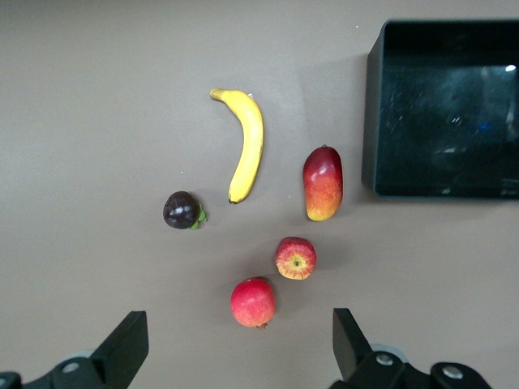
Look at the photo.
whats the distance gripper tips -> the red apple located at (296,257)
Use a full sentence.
From the fingertips, the distance to the red apple located at (296,257) comes to 0.338 m.
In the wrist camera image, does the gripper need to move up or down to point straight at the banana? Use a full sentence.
To point straight at the banana, the robot's hand shifts in its camera picture up.
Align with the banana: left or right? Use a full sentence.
Relative to the gripper, the banana is on the left.
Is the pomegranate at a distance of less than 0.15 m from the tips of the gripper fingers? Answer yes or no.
No
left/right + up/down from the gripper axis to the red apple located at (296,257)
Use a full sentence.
Aligning the claw with the red apple located at (296,257) in the end effector's frame takes 0.064 m to the right and 0.060 m down.
